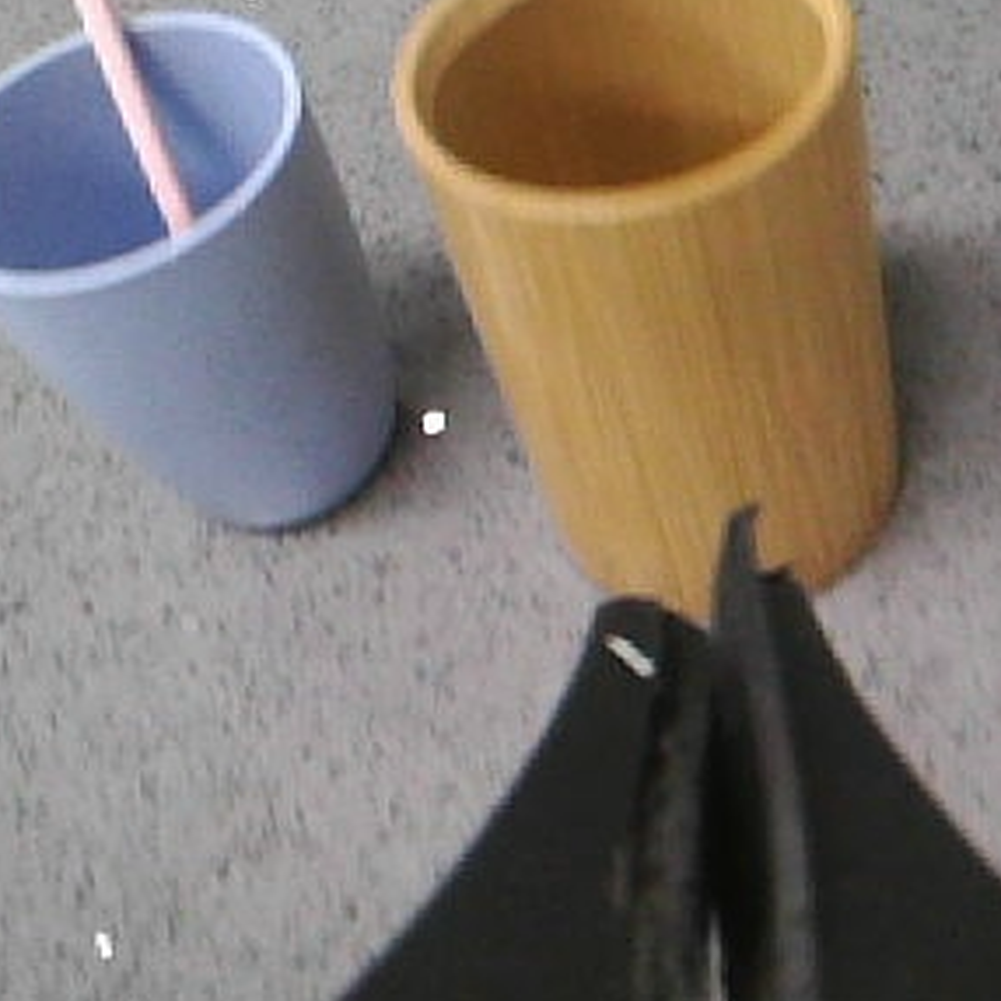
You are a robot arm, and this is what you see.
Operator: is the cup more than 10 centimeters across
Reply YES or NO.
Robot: NO.
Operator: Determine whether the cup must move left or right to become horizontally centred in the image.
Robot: Right.
